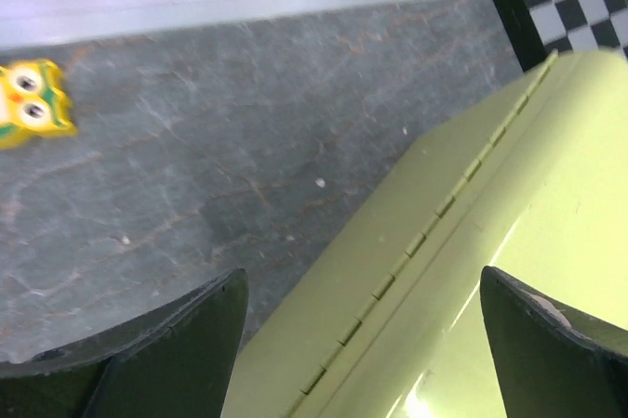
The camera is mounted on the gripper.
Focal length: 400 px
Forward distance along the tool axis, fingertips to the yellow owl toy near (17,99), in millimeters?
155 mm

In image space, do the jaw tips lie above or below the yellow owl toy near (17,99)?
below

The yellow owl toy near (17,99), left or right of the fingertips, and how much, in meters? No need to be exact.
0.23 m to the left

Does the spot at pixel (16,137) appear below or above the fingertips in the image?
above

